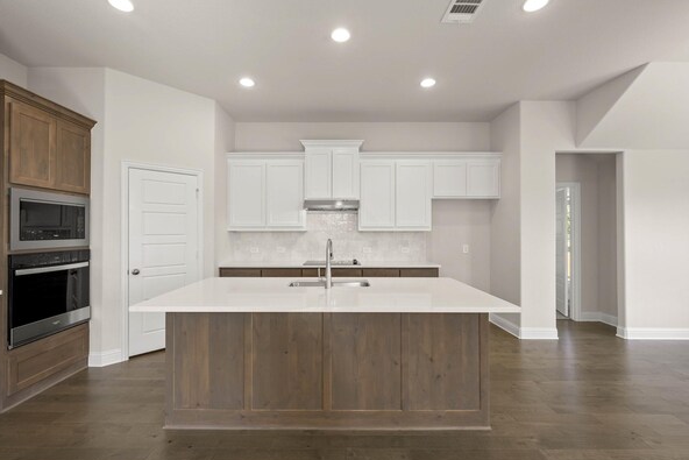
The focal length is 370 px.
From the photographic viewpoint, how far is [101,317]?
3.61 m

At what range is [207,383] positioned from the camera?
2438 millimetres

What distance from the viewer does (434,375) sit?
2.47m

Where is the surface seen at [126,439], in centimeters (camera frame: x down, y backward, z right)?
(135, -232, -141)

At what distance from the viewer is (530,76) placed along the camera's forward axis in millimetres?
3890

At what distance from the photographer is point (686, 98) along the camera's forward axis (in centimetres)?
399

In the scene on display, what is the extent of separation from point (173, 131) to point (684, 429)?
5.21m

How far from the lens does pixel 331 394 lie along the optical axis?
247cm

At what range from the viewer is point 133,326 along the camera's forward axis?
12.5ft

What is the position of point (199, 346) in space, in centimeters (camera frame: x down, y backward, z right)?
(78, -243, -97)

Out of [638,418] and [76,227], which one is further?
[76,227]

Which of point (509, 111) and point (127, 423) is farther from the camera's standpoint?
point (509, 111)

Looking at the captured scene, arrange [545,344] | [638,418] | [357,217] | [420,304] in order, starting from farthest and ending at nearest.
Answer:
[357,217] → [545,344] → [638,418] → [420,304]

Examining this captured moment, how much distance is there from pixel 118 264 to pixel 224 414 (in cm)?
215

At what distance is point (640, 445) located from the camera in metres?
2.35

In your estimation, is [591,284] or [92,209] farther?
[591,284]

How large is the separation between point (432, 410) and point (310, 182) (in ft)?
10.8

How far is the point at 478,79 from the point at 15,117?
4233mm

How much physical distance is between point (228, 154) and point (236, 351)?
128 inches

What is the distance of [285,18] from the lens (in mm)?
2794

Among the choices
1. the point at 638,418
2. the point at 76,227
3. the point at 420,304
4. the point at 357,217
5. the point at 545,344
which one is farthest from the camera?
the point at 357,217

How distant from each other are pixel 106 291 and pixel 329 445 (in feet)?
9.06

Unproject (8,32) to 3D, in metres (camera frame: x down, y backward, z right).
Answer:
(-1.65, -2.98, -2.80)
